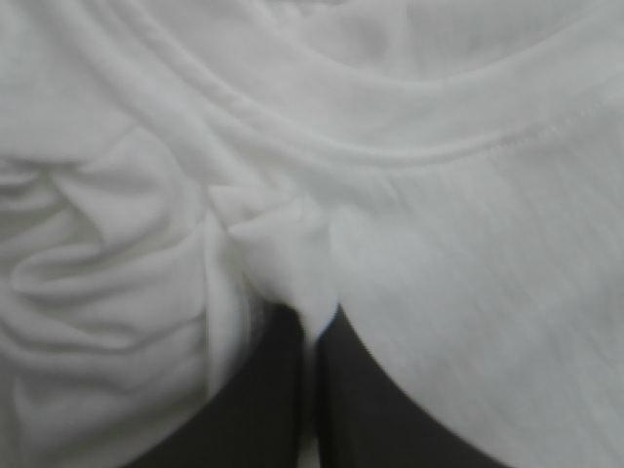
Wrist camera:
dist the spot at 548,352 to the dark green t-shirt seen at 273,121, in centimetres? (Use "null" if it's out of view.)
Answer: null
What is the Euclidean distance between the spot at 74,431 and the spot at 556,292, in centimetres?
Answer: 12.9
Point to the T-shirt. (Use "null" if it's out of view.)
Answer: 439,243
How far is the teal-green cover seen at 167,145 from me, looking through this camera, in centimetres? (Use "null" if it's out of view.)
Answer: null
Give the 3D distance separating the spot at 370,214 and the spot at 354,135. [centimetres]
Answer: 2.1
